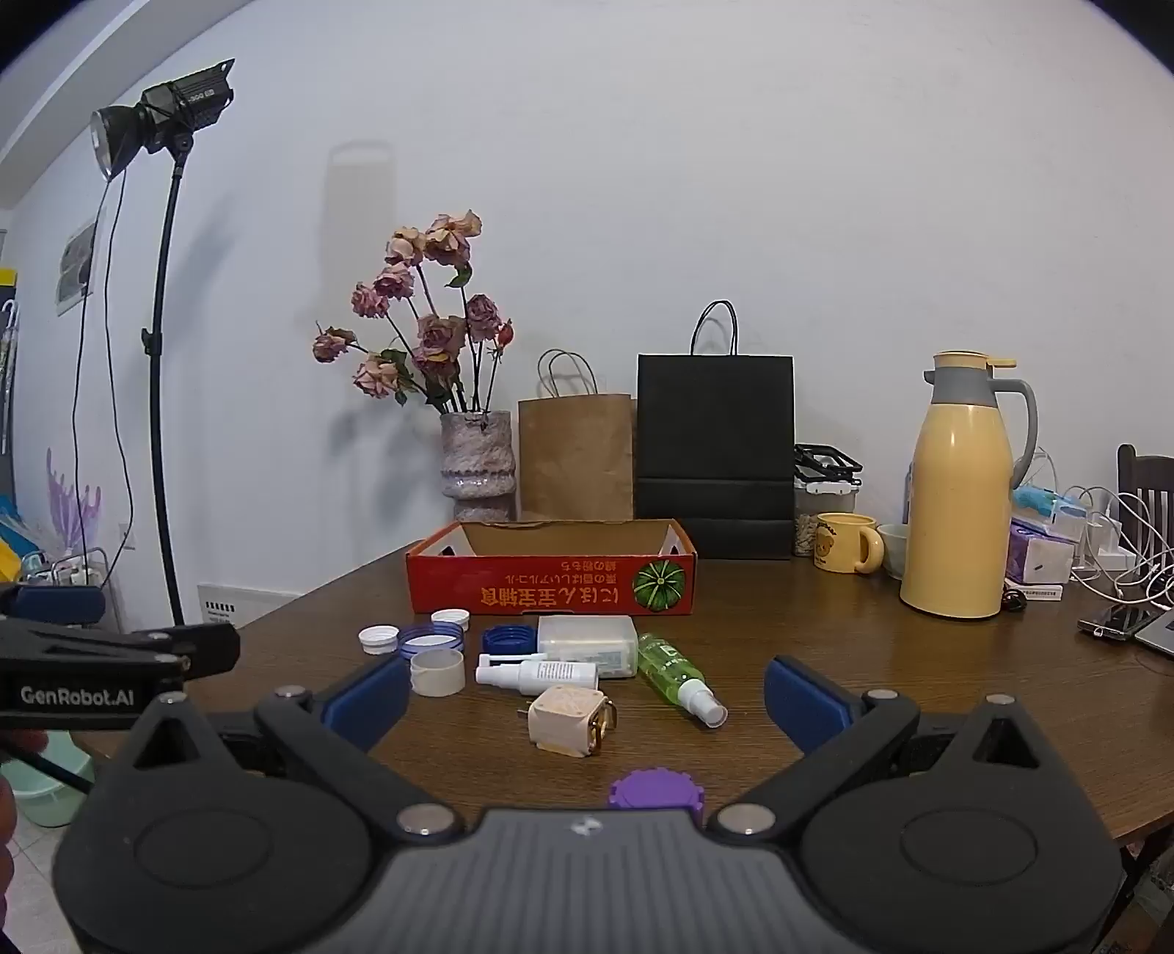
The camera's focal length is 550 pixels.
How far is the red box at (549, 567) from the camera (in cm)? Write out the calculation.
True size ≈ 32.8 cm
Endpoints: (406, 567), (695, 567)
Apparent size = 695 - 406 = 289 px
Distance = focal length * true size / apparent size = 550 * 32.8 / 289 = 62.4 cm
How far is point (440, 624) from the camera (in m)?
0.54
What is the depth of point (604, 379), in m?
0.96
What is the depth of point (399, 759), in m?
0.33
